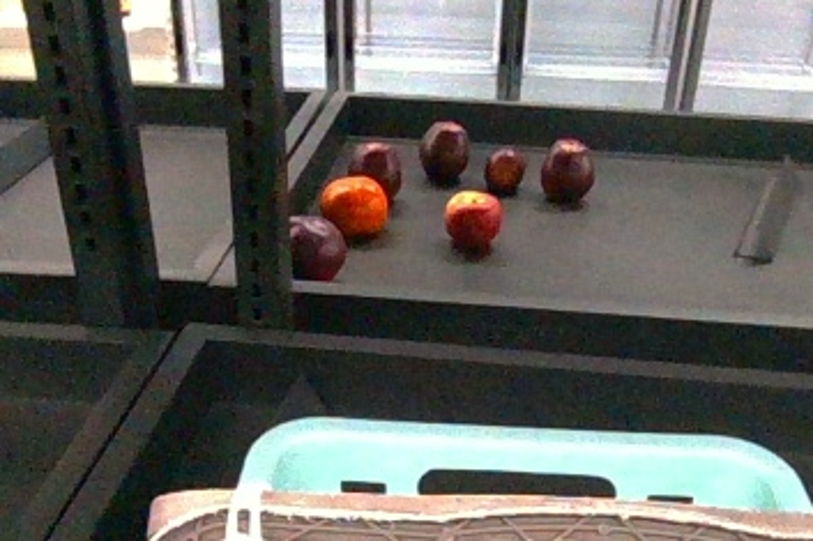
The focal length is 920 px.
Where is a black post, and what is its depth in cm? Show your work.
Position in the image: (245, 10)
Edge pixels: (224, 76), (282, 74)
Span in the image = √((282 − 224)² + (76 − 74)²) = 58 px
Real span ≈ 4.5 cm
Distance = focal length × real span / span in the image = 920 × 4.5 / 58 = 71.4 cm
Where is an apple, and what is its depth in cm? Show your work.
Position in the image: (475, 215)
Edge pixels: (473, 192), (473, 254)
Span in the image = 254 − 192 = 62 px
Real span ≈ 8.0 cm
Distance = focal length × real span / span in the image = 920 × 8.0 / 62 = 118.7 cm
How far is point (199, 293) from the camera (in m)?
0.906
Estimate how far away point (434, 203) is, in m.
1.335
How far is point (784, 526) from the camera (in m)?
0.268
